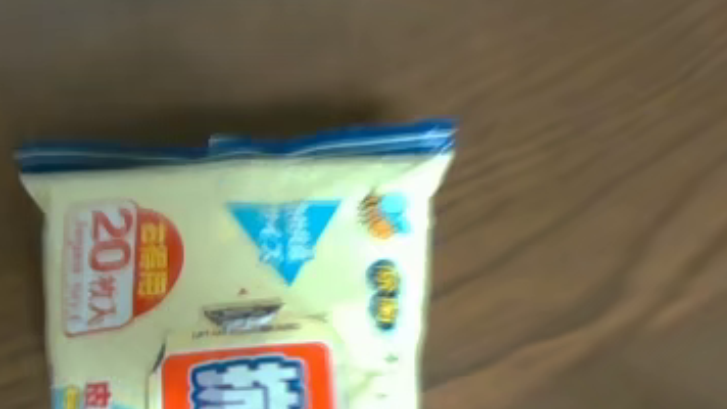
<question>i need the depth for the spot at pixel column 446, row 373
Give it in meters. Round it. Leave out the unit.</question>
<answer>0.23</answer>
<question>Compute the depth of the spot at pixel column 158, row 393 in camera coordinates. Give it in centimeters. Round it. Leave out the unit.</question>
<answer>15</answer>
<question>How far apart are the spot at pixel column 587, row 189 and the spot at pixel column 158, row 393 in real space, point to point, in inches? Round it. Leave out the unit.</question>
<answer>7</answer>
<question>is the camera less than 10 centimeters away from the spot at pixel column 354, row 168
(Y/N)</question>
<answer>N.</answer>
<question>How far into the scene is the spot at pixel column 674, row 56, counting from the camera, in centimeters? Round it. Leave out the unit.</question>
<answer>31</answer>
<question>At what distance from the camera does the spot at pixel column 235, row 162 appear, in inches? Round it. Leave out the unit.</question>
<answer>7</answer>
